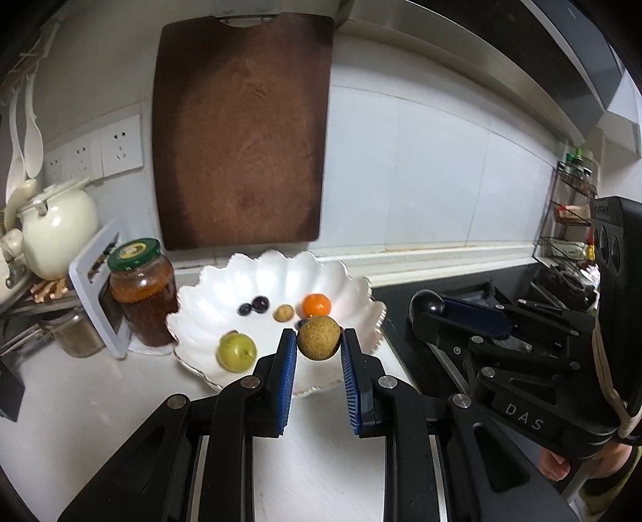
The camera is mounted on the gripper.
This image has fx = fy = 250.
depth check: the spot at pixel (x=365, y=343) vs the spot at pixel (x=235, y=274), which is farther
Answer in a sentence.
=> Of the spot at pixel (x=365, y=343) and the spot at pixel (x=235, y=274), the more distant from the viewpoint is the spot at pixel (x=235, y=274).
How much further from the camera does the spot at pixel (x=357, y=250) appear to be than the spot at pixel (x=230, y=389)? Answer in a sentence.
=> How much farther the spot at pixel (x=357, y=250) is than the spot at pixel (x=230, y=389) from the camera: 16.4 in.
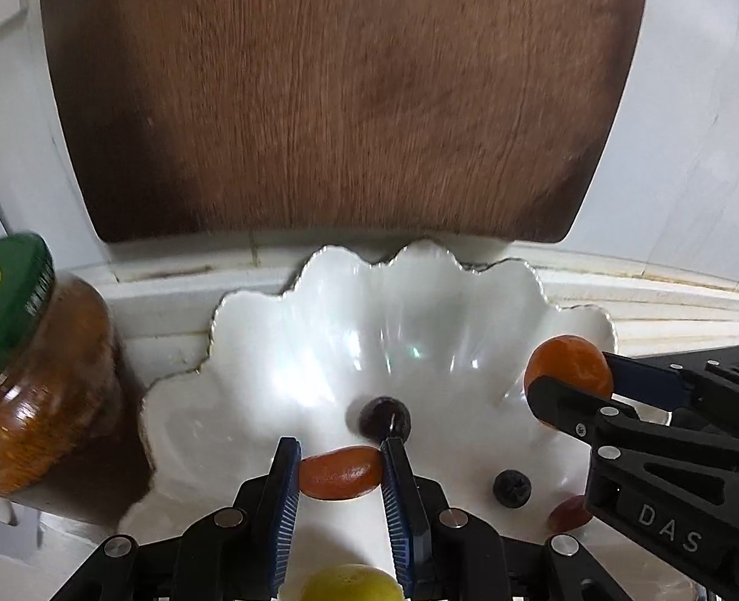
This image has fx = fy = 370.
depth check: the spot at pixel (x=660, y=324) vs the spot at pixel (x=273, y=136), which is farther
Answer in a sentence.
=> Of the spot at pixel (x=660, y=324) and the spot at pixel (x=273, y=136), the more distant from the viewpoint is the spot at pixel (x=660, y=324).
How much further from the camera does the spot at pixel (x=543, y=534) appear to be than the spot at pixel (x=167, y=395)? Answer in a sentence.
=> How much farther the spot at pixel (x=543, y=534) is than the spot at pixel (x=167, y=395) from the camera: 0.9 in.
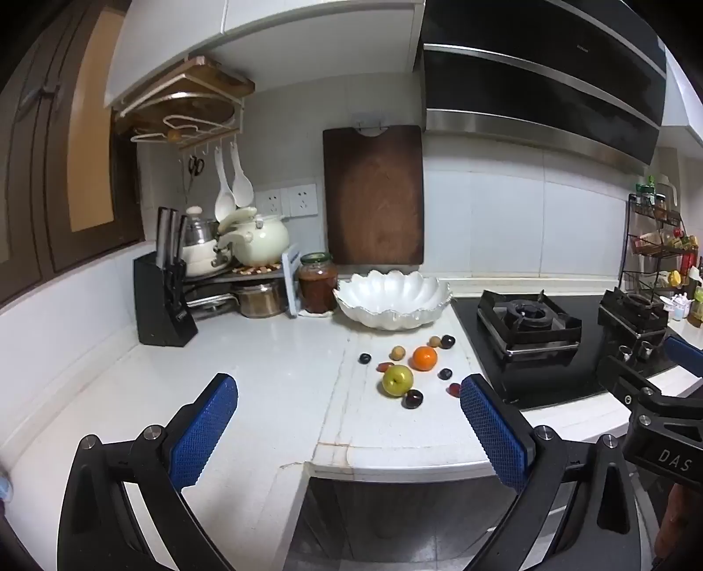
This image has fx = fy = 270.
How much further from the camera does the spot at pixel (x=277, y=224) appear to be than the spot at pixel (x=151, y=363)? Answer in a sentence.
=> How much farther the spot at pixel (x=277, y=224) is than the spot at pixel (x=151, y=363) from the camera: 7.1 in.
